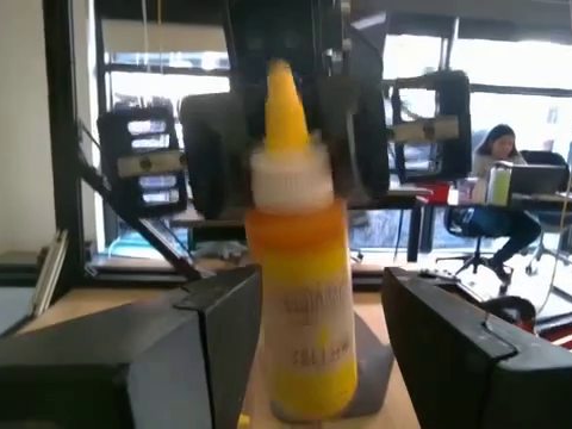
> Is it the case that the point at (291, 342) is closer to the camera than the point at (22, 193)? Reply YES or NO.
YES
> From the camera, how far is the point at (524, 106)? [feet] Roughly is fine. Don't use digits.
eleven feet
> Find how much deeper the point at (455, 237) is than the point at (283, 97) in this image. [feet] Roughly is fine. Don't use digits.
ten feet
> Say the depth of the point at (460, 35). [feet] Roughly is fine. Don't use digits.
ten feet
